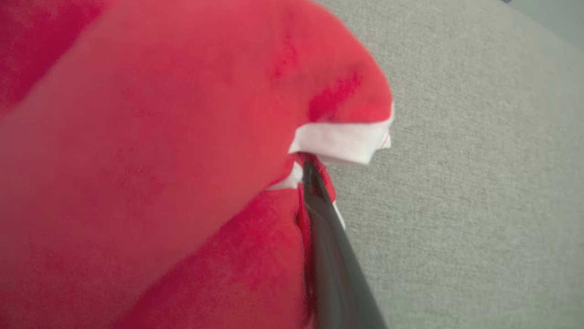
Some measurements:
The camera is separated from the spot at pixel (424, 292) by 12 centimetres.
The camera is separated from the spot at pixel (424, 91) by 14 centimetres.
The z-distance from the camera to the spot at pixel (390, 263) is 12 centimetres.
The direct distance between the spot at pixel (385, 170) and the spot at pixel (526, 309) works out to 14 centimetres.
The spot at pixel (526, 309) has a depth from the camera of 14 centimetres.
The estimated depth of the spot at pixel (385, 170) from the camera is 12 centimetres.
Measured in 3D, the distance from the spot at pixel (477, 52) to the spot at pixel (450, 99) is 5 centimetres.
The distance between the lens and the spot at pixel (477, 52) is 16 centimetres.
